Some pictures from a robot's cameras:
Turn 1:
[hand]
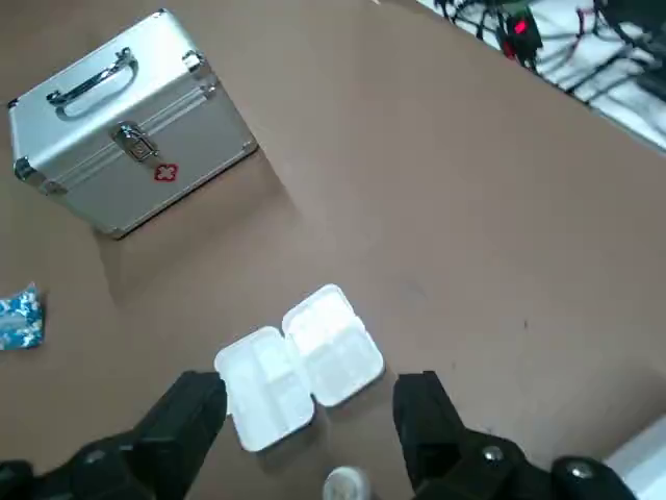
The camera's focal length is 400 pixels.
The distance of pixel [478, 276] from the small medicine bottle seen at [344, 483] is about 9.1 inches.
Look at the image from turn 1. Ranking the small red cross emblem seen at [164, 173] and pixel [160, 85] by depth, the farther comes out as the small red cross emblem seen at [164, 173].
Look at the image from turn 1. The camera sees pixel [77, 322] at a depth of 20.6 inches.
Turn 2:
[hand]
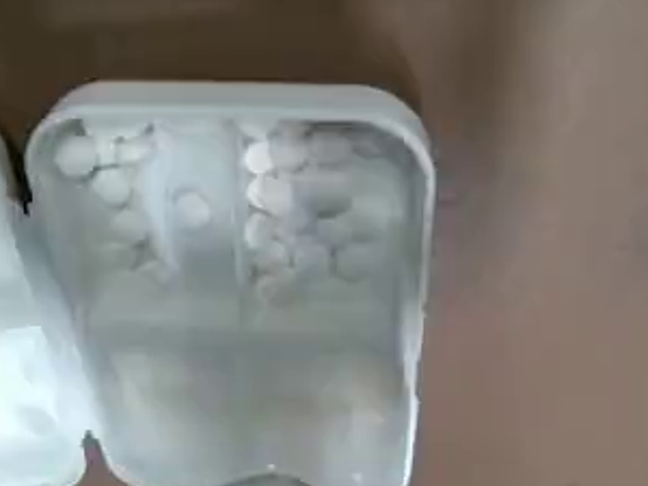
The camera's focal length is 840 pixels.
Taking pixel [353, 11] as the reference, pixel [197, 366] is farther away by 1.1 inches.
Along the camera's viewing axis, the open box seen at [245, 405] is 7.4 inches out.
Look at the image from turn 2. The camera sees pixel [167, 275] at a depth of 6.8 inches.
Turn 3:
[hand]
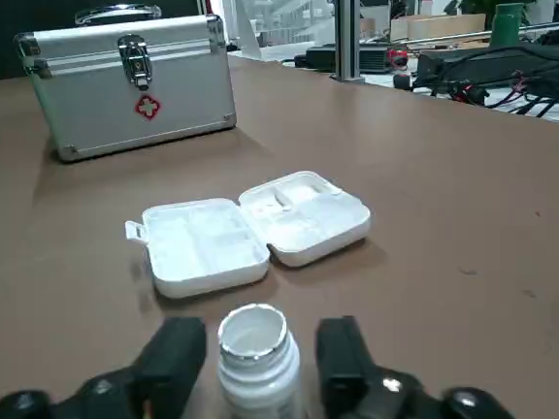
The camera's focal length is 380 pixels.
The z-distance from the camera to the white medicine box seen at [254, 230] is 11.1 inches.
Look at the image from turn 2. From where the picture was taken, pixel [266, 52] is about 6.2 inches away.
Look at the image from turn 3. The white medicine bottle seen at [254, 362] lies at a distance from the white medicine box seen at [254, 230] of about 6.1 inches.
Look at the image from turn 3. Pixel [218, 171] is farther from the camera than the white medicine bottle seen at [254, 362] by 11.8 inches.
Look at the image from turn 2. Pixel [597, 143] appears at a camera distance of 6.8 inches.
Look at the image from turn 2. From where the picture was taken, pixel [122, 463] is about 8.0 inches away.
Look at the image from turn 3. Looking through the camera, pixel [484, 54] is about 26.1 inches away.
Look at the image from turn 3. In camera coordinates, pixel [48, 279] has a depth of 10.8 inches.
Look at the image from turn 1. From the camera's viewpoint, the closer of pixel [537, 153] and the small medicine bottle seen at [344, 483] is the small medicine bottle seen at [344, 483].
